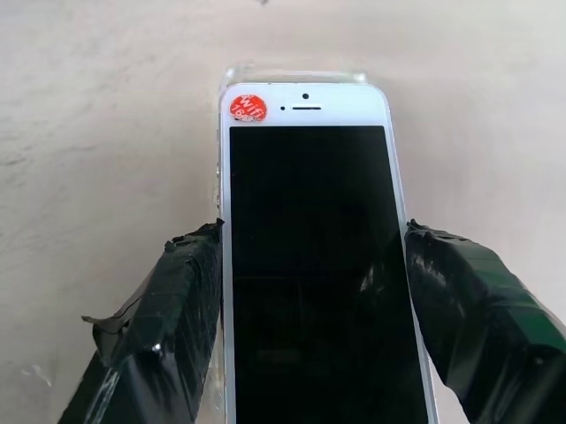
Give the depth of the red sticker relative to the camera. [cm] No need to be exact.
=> 11
